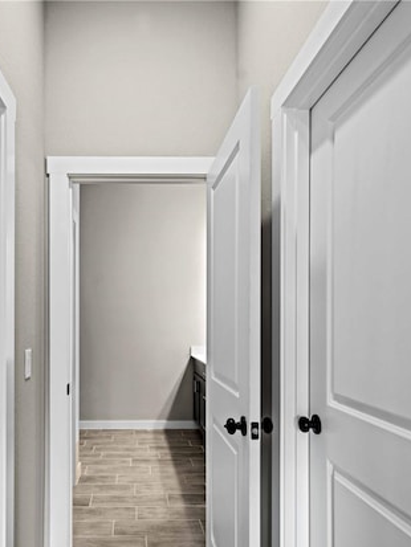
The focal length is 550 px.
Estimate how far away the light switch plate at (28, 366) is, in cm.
221.0
